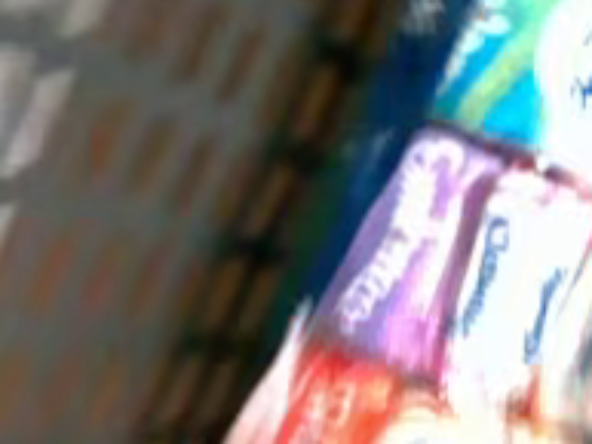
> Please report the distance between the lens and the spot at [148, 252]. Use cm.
That's 29.4cm.
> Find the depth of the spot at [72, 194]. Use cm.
The camera is 25.4cm from the spot at [72, 194].
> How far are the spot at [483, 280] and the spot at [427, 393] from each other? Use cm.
It's about 2.8cm.
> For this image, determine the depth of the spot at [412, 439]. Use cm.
About 22.4cm.
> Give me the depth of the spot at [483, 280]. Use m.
I'd estimate 0.227m.
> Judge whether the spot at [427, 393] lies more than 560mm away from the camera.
No
